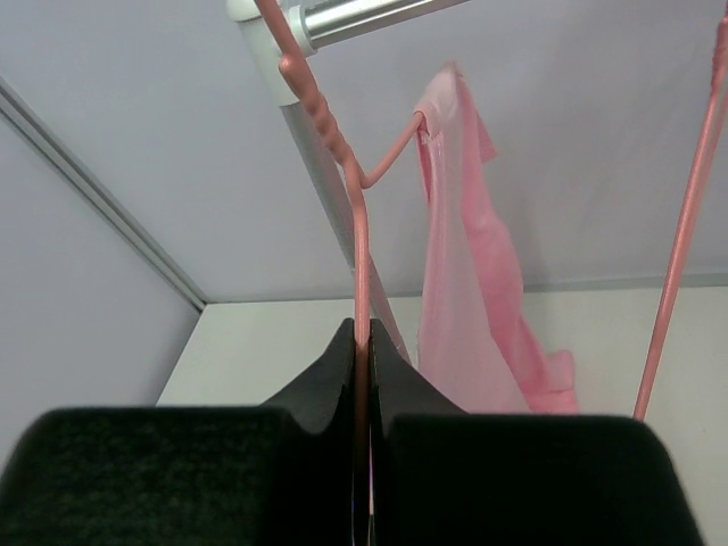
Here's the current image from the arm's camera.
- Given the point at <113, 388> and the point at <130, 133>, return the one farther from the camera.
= point at <113, 388>
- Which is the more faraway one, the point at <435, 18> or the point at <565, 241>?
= point at <565, 241>
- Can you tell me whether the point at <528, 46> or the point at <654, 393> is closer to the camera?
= point at <528, 46>
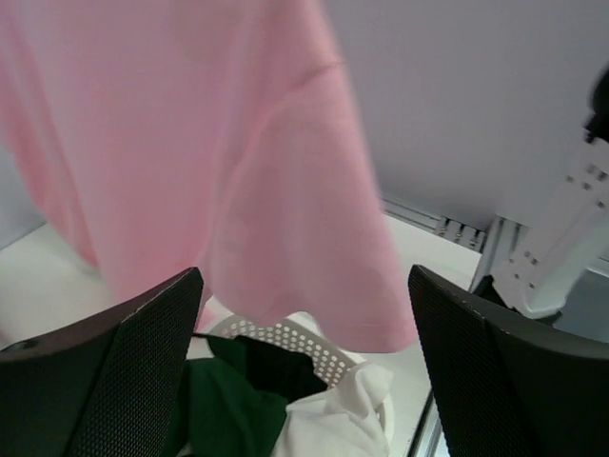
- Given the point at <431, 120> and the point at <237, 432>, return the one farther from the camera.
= point at <431, 120>
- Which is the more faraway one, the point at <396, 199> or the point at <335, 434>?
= point at <396, 199>
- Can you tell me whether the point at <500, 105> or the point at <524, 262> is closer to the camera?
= point at <524, 262>
